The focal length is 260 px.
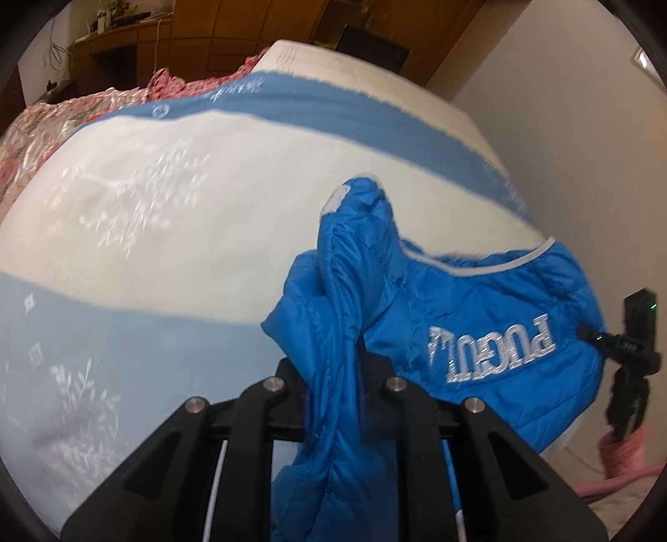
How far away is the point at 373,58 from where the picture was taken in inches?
43.60

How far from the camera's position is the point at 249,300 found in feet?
0.793

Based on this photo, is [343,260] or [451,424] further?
[343,260]

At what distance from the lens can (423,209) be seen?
1.345 feet

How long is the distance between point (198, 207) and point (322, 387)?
0.872ft

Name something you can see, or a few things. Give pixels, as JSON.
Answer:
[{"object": "blue jacket", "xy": [478, 317]}]

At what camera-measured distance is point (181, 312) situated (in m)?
0.210

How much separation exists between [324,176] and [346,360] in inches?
12.55

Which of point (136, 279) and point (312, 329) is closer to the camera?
point (312, 329)

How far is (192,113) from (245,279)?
336 millimetres

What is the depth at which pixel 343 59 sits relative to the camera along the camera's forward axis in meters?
0.745

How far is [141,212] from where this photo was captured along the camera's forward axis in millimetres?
234

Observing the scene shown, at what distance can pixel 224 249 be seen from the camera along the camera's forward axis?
25.5cm

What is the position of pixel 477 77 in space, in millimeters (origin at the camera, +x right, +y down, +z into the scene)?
(1190, -1629, 1402)

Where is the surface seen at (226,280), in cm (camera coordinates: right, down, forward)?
(-10.9, 0.8, 24.1)

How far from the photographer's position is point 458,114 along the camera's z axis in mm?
935

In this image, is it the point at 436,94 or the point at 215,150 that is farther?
the point at 436,94

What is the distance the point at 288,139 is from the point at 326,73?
1.436 feet
